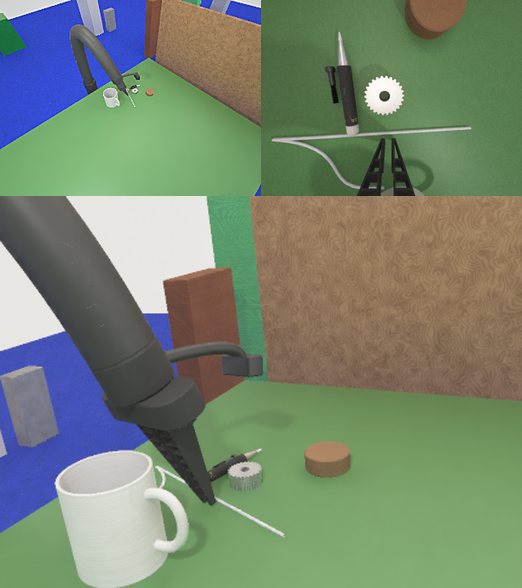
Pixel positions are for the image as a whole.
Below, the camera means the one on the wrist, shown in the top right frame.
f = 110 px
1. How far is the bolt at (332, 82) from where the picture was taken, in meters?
0.113
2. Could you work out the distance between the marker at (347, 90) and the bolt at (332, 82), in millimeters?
19
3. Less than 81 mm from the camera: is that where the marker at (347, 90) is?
no
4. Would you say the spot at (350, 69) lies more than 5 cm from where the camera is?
yes
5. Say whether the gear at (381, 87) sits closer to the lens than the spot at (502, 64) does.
yes
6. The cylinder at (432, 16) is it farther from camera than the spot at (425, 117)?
no
